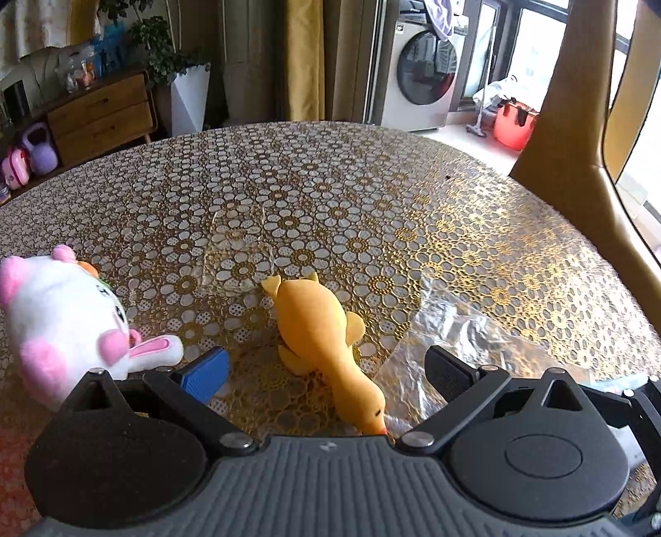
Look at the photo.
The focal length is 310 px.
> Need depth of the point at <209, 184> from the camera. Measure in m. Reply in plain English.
The distance between the lens and the point at <209, 184> is 0.317 metres.
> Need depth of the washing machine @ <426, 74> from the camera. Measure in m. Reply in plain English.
The distance between the lens and the washing machine @ <426, 74> is 1.387 metres.
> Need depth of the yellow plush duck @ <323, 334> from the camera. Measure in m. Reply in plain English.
The distance between the lens and the yellow plush duck @ <323, 334> is 0.172 metres.
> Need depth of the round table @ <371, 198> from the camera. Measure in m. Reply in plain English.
The distance between the lens and the round table @ <371, 198> is 0.311 metres.
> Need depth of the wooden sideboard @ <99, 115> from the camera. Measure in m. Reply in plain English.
The distance between the lens and the wooden sideboard @ <99, 115> is 0.958 metres.
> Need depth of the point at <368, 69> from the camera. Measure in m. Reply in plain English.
The distance between the lens and the point at <368, 69> is 1.153 metres.
